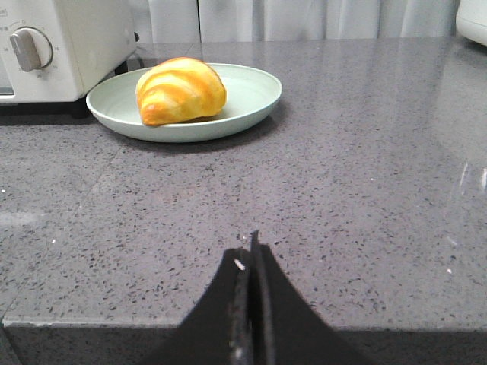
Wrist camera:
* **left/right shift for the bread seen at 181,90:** left by 0.054 m
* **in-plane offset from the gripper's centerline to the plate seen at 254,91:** right by 0.009 m, up by 0.010 m
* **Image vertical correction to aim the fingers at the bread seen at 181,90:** up
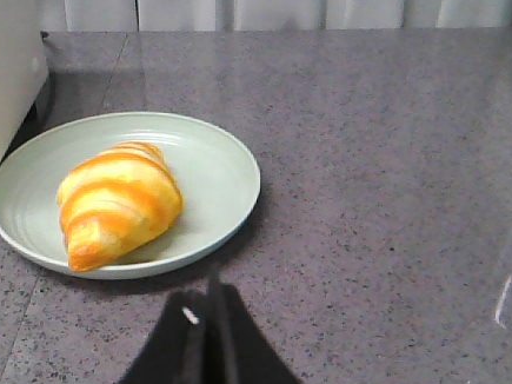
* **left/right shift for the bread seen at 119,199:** left by 0.050 m
